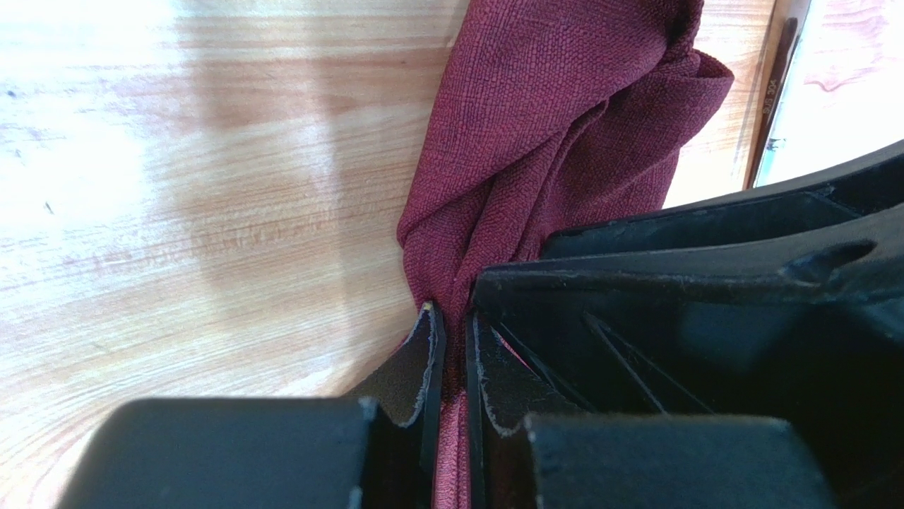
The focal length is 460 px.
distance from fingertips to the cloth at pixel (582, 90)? around 7.7 cm
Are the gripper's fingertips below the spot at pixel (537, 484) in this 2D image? no
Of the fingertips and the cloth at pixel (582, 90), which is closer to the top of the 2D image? the cloth at pixel (582, 90)
